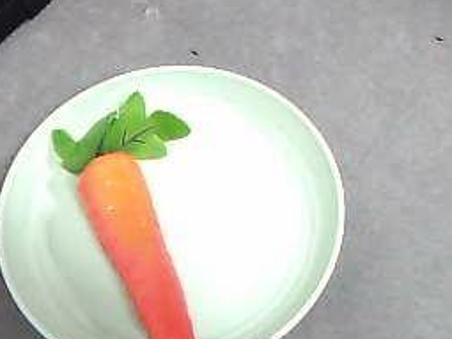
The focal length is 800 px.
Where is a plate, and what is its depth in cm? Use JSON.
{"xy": [247, 192], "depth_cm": 49.5}
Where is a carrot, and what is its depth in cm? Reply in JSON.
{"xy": [116, 201], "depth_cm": 47.7}
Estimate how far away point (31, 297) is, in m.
0.452
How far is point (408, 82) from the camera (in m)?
0.536
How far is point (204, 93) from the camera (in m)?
0.513
